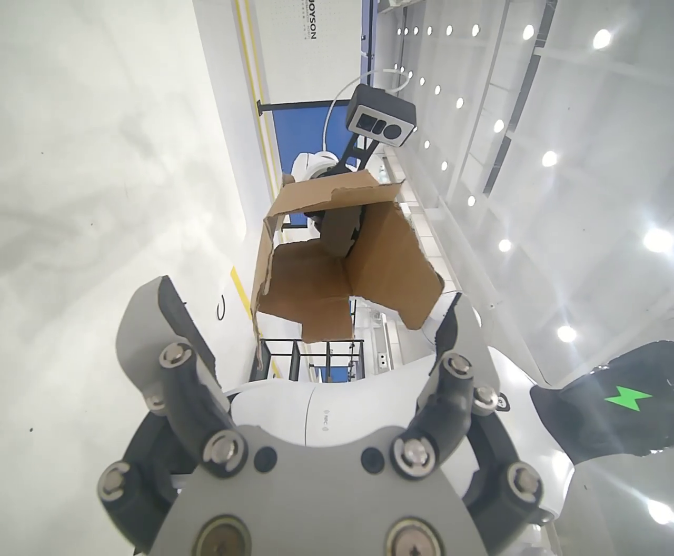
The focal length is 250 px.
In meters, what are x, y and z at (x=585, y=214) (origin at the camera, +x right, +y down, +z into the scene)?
(3.516, -0.908, 3.121)

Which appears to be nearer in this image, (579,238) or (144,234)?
(144,234)

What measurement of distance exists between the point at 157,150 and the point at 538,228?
5029 millimetres

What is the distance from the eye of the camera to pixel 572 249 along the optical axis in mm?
3322

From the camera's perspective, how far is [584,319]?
3199 millimetres

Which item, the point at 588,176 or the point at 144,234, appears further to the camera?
the point at 588,176

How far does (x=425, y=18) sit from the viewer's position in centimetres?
525.6

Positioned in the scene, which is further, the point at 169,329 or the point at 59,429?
the point at 59,429

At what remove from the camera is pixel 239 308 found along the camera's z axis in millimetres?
2143

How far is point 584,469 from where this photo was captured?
115.91 inches

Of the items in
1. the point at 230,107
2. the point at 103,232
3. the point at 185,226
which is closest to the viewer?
the point at 103,232

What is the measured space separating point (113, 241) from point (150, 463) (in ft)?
0.987

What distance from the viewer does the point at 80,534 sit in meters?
0.207

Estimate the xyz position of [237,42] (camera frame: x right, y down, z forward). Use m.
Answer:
(-0.746, -2.108, 2.086)

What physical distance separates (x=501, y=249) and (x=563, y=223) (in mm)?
1113

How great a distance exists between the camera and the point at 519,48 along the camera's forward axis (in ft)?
11.812

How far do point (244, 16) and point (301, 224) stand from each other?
7.541 feet

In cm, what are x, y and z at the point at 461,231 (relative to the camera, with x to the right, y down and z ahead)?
(302.0, -109.8, 539.9)

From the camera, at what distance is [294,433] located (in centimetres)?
48.6

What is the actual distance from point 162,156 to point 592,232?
4.664 metres

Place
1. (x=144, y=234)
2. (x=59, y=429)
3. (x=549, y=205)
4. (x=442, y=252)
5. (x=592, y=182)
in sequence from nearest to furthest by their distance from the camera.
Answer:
(x=59, y=429), (x=144, y=234), (x=592, y=182), (x=549, y=205), (x=442, y=252)

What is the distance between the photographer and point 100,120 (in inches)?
9.80

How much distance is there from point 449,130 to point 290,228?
453.5cm
